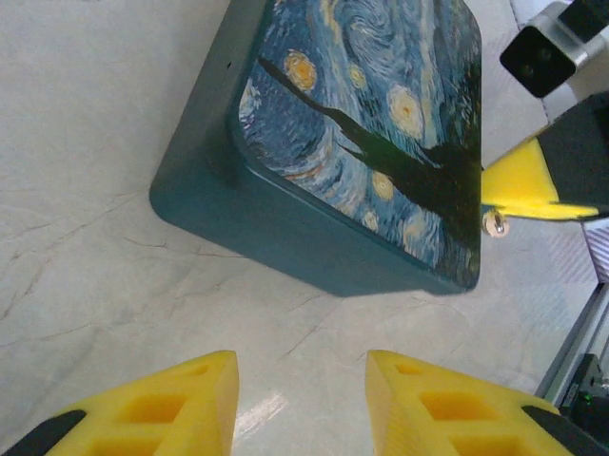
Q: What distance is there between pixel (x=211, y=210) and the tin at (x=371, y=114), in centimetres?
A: 6.7 cm
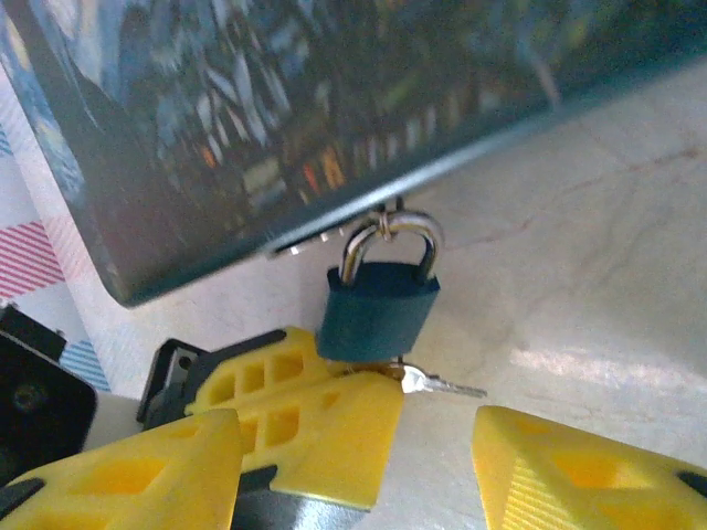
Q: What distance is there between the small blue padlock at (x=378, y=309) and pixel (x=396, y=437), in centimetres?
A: 10.4 cm
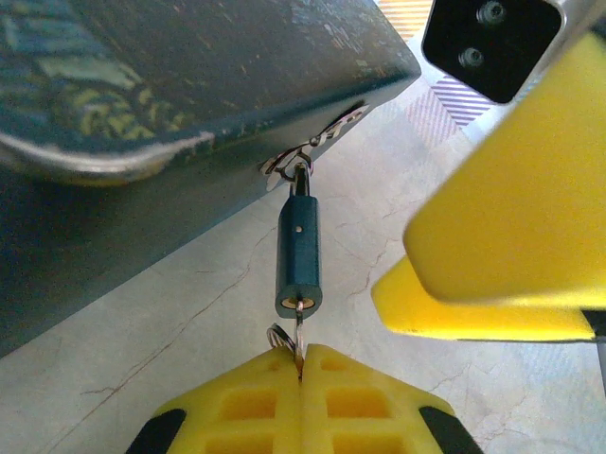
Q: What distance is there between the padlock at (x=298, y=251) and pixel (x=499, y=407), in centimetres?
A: 19.7 cm
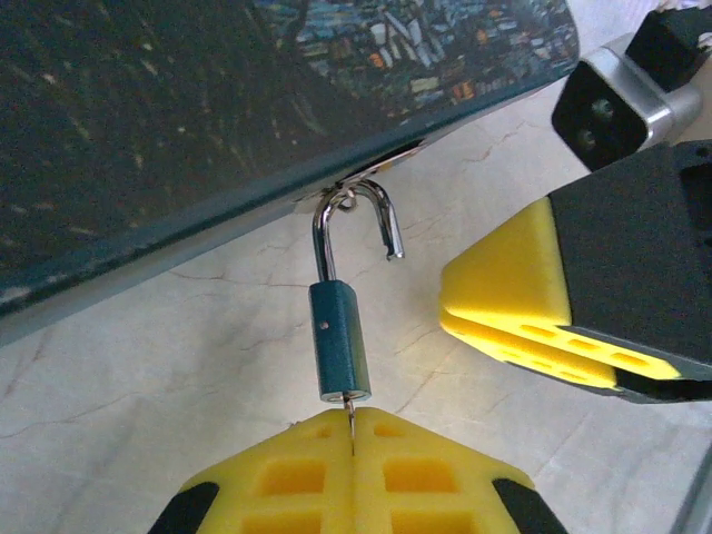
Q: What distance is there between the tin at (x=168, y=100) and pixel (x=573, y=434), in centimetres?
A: 22.9 cm
